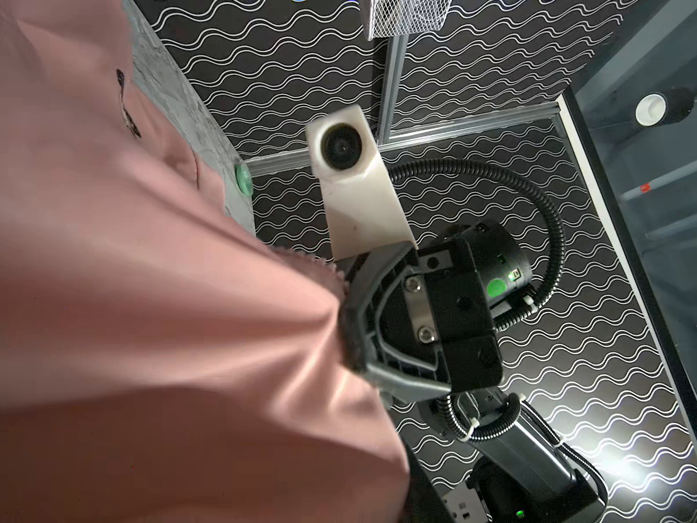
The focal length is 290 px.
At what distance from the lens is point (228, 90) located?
1.962 ft

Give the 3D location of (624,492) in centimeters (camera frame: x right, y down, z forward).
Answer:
(61.5, 48.1, 66.2)

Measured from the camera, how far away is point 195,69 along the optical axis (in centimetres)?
54.4

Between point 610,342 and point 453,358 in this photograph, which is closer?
point 453,358

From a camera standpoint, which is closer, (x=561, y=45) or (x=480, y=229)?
(x=480, y=229)

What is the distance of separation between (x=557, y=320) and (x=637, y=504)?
38.7 cm

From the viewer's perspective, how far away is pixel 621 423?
69.1cm

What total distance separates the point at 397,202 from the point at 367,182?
0.02m

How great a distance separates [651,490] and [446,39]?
3.398ft

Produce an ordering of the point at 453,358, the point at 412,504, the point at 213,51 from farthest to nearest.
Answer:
the point at 213,51
the point at 453,358
the point at 412,504

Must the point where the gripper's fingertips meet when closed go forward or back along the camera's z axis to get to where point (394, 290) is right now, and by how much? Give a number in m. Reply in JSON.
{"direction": "forward", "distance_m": 0.035}

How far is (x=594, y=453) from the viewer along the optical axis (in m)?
0.68

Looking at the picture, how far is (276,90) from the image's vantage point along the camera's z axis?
624 millimetres

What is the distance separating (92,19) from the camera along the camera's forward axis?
21.2 cm

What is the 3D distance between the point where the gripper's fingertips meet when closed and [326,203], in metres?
0.10

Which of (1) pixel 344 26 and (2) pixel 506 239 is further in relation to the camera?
(1) pixel 344 26

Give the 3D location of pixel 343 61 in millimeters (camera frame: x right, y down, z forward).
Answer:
(-11, -394, 599)

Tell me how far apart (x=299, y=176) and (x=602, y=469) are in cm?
100.2

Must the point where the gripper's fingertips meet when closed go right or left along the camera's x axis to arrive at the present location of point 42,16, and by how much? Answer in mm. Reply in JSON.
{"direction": "left", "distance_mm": 196}

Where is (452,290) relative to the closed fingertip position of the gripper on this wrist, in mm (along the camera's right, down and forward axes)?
(54, -34, 56)

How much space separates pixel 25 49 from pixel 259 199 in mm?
668

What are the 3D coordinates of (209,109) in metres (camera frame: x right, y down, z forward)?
(-0.302, -0.310, 0.623)

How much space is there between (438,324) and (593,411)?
826 mm

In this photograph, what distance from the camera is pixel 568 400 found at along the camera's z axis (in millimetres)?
705

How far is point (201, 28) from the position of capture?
48.9 centimetres

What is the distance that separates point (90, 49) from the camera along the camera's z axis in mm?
210

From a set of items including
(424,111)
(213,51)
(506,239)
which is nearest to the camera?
(506,239)
